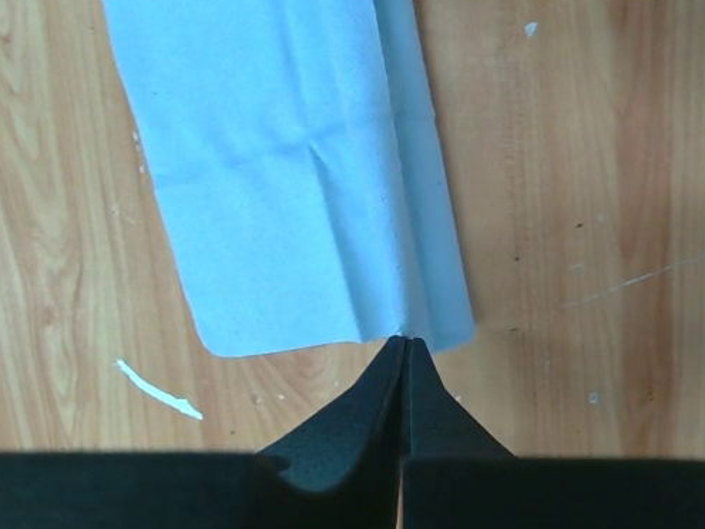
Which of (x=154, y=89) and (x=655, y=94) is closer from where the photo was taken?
(x=655, y=94)

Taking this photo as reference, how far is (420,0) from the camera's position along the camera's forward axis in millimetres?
162

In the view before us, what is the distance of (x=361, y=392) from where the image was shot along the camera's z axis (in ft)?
0.347

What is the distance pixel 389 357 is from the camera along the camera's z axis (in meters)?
0.129

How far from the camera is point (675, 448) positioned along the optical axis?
16.7cm

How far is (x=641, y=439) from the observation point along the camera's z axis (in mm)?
169

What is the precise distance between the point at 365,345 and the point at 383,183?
5.0 cm

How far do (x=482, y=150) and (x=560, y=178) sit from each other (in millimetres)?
23

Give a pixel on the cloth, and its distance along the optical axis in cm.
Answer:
(274,147), 18.1 cm

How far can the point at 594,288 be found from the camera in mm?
164

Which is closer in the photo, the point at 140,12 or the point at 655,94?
the point at 655,94

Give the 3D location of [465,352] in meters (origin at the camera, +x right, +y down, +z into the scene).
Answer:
(0.034, 0.026, 0.179)

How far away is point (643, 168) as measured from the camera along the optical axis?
154 millimetres

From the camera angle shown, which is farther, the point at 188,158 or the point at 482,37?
the point at 188,158

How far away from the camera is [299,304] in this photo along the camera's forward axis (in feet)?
0.624

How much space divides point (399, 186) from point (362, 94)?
2.7 centimetres

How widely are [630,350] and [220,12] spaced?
149 millimetres

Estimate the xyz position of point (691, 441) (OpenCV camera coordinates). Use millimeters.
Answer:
(98, 51, 165)
